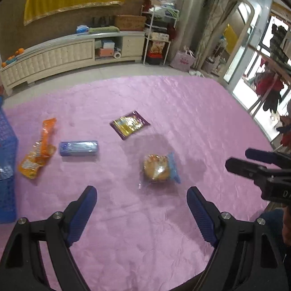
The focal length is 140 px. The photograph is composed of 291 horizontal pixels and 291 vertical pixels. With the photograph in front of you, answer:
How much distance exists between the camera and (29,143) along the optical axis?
0.790 feet

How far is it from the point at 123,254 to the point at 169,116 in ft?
1.081

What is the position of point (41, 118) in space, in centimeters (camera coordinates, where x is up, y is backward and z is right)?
(7.7, -28.8, -27.9)

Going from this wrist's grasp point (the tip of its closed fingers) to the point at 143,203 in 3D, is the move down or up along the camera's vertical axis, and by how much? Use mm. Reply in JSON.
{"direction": "down", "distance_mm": 60}

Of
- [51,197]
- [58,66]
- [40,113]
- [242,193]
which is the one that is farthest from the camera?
[58,66]

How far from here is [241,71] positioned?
48.56 inches

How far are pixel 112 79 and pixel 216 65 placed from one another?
8.908ft

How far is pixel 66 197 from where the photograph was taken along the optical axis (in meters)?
0.201

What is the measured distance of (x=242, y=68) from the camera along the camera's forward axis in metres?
1.209

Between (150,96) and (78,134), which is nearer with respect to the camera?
(78,134)

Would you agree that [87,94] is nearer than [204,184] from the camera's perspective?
No

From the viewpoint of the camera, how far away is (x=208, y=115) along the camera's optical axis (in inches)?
15.56

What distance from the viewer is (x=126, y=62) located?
57.04 inches

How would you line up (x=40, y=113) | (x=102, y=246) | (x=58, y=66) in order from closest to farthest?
(x=102, y=246) → (x=40, y=113) → (x=58, y=66)

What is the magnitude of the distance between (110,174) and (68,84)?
4.083 feet

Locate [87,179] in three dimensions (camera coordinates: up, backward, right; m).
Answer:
(-0.062, -0.228, -0.105)

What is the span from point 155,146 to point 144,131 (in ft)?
0.153

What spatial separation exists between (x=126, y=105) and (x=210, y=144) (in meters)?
0.243

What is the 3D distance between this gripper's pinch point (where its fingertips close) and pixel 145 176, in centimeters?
12.4

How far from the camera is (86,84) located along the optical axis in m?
0.390

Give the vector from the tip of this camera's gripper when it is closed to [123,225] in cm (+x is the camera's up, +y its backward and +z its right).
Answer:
(-9.2, -6.5, -3.2)

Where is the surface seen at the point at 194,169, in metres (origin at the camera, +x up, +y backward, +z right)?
(-0.051, -0.277, 0.105)

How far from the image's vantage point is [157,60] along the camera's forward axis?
4.846ft

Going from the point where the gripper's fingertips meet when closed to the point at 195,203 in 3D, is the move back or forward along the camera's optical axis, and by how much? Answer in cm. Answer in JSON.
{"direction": "back", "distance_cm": 3.7}

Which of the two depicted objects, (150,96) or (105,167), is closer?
(105,167)

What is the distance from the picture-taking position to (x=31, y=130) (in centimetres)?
26.1

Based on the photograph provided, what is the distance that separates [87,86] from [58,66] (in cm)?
119.1
